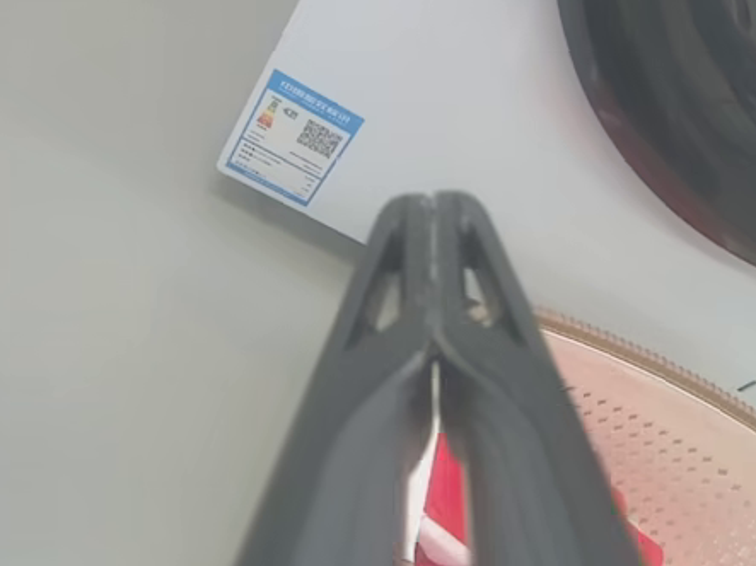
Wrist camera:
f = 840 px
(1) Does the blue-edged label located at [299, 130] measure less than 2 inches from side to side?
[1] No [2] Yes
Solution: 1
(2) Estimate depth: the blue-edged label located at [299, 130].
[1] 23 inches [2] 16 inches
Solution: 1
